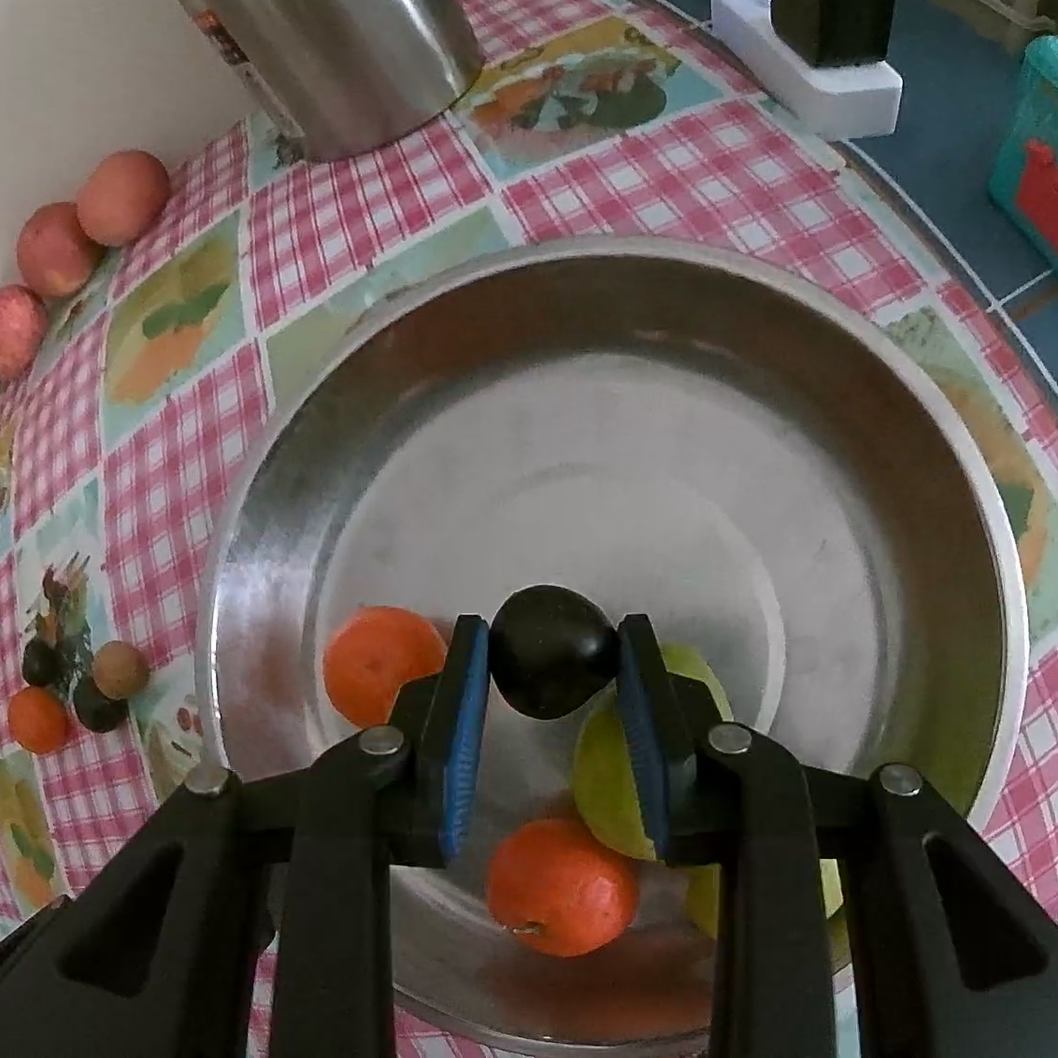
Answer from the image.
Q: Width across the dark round fruit at (552, 662), please. Tell me briefly.
A: Just about 2.7 centimeters.
Q: Can you see whether the black adapter at (823, 31) or the dark round fruit at (552, 662) is farther from the camera? Tell me briefly.
A: The black adapter, I'd say.
Q: Checking: how far is the bowl at (875, 367) from my camera right now? Tell me briefly.
A: I'd say 12.8 centimeters.
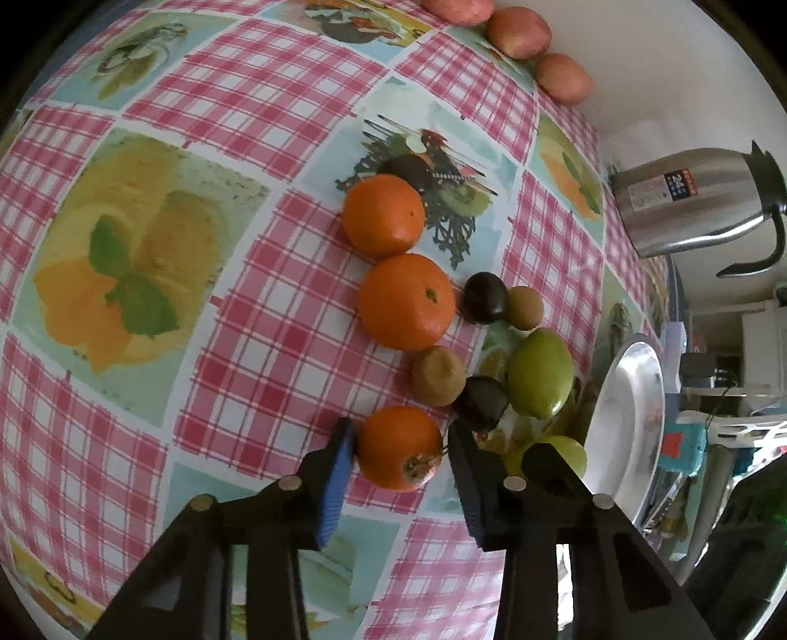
Q: Width across the orange at (399, 447), please. Tell me briefly.
A: Just about 3.4 centimeters.
Q: Checking: how far is the checked counter at (246, 305) from my camera right now? Tell me briefly.
A: I'd say 11.0 centimeters.
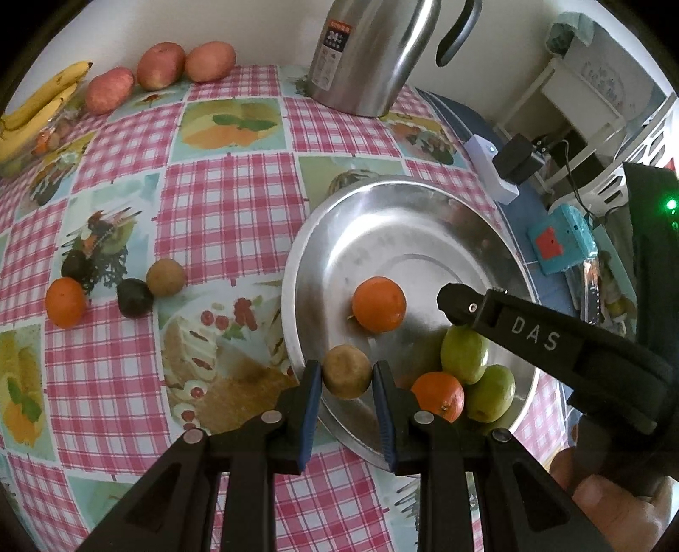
Q: Width across the small brown fruit at (347, 370), please. Tell me briefly.
A: Just about 2.5 centimeters.
Q: Checking: how far is the steel bowl at (424, 200) from my camera right now? Tell me briefly.
A: I'd say 21.2 centimeters.
